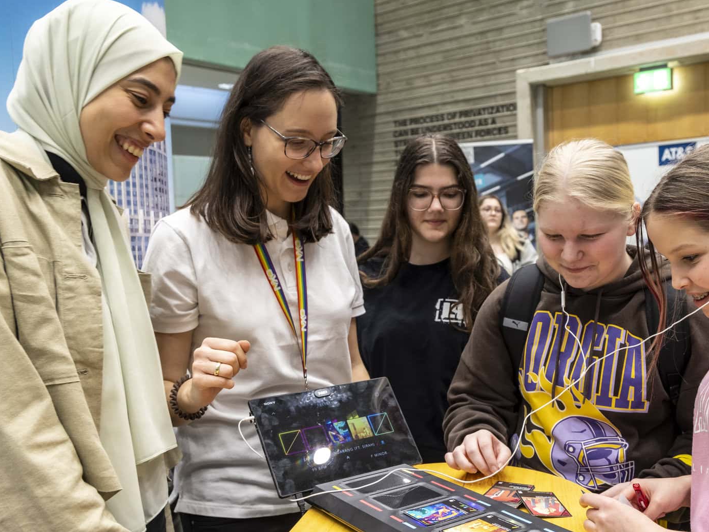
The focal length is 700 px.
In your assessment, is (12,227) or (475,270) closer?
(12,227)

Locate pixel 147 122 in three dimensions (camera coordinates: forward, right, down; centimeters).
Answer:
(127, -36, -25)

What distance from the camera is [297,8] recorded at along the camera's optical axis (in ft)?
23.4

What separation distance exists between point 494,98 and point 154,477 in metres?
6.37

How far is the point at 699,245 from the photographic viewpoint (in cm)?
100

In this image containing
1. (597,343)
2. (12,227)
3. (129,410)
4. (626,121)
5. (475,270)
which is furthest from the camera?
(626,121)

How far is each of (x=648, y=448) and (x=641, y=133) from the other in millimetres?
5419

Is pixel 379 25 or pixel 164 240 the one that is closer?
pixel 164 240

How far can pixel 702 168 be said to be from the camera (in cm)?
103

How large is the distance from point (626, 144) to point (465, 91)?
1.83 metres

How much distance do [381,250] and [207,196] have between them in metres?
1.11

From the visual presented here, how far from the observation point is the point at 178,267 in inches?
61.5

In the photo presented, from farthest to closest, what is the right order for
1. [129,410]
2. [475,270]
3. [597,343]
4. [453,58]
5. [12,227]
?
[453,58], [475,270], [597,343], [129,410], [12,227]

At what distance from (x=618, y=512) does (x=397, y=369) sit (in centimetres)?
150

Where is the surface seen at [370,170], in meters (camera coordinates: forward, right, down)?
(8.25, 0.20, -1.11)

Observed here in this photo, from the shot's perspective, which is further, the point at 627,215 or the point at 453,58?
the point at 453,58

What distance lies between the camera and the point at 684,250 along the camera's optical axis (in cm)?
102

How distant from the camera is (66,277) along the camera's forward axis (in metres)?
1.15

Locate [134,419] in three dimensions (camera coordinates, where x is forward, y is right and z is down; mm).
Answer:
(1283, -387, 273)

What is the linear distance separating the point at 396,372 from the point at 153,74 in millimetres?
1471

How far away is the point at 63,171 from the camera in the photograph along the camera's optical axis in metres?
1.26

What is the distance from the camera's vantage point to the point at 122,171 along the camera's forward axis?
1.33 meters

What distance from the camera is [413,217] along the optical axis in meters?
2.49
